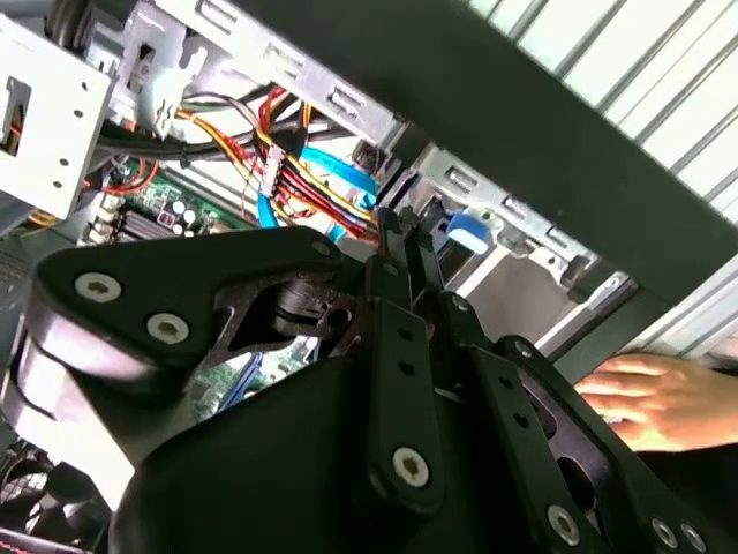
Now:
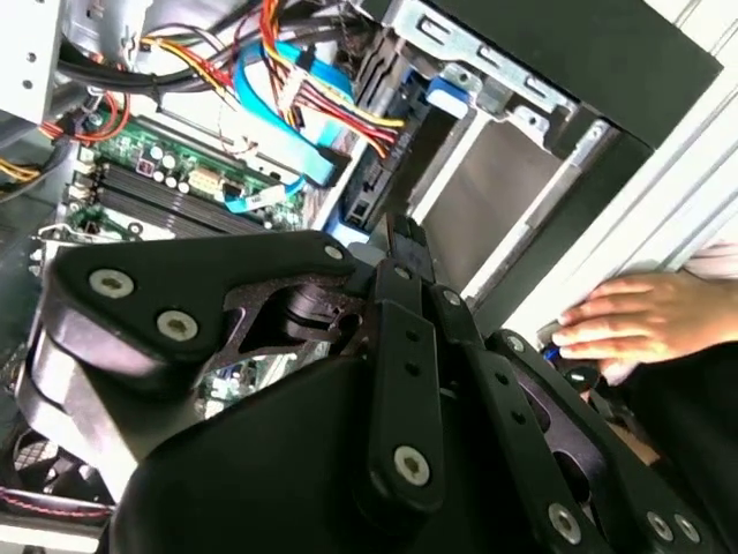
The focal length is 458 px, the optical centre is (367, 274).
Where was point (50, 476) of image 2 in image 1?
[34, 510]
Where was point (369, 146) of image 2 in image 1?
hidden
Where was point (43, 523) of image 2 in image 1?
out of view
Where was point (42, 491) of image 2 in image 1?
[24, 528]
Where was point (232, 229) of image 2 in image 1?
hidden
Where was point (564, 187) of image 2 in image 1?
[578, 325]
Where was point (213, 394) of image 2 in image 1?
hidden
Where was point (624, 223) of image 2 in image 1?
hidden
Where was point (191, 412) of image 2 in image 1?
on the gripper
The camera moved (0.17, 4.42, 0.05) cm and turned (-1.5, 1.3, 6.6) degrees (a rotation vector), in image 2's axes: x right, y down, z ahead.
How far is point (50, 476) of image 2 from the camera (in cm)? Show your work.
In image 1: (34, 510)
Lens distortion: small
Without the rotation = (34, 510) rotated by (1.5, -1.3, -6.6) degrees = (52, 536)
Shift in y = 536 - 476 = 60 px
Pixels from centre = 536 - 274 = 262 px
Depth = (focal length * move down - pixels from centre * move ahead) / shift = (458 * 4.42 - 262 * 0.05) / 60 = (2024.36 - 13.1) / 60 = 2011.26 / 60 = 33.5 cm
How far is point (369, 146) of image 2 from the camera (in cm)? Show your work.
In image 1: hidden, so can't triangulate
Depth ~ 20.1 cm
